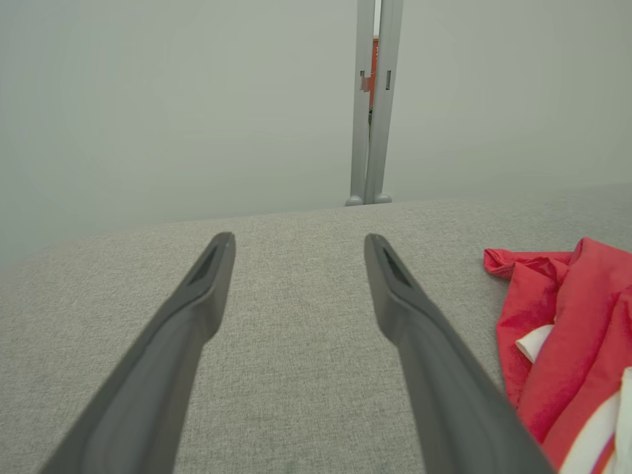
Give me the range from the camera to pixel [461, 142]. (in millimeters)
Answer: That's 712 mm.
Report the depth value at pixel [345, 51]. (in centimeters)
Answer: Estimated at 58.1 cm.
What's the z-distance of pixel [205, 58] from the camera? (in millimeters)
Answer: Approximately 550 mm.
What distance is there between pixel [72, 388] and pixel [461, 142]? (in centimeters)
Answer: Somewhere around 76.2 cm.
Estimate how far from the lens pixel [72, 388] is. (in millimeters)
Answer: About 203 mm.
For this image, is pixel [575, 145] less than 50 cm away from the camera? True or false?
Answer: False.
